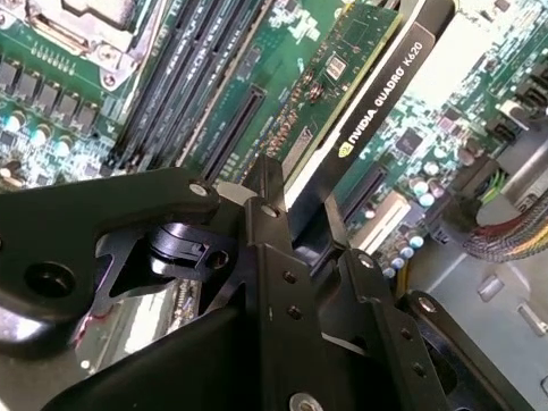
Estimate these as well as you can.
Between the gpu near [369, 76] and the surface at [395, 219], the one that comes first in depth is the gpu near [369, 76].
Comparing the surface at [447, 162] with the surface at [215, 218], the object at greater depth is the surface at [447, 162].
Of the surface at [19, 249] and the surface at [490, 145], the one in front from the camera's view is the surface at [19, 249].
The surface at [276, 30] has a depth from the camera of 22 cm.
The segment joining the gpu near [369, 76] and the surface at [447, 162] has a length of 15 cm.
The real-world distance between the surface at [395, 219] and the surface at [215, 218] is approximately 16 cm.
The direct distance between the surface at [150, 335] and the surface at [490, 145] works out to 21 cm.
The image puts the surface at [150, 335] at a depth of 24 cm.
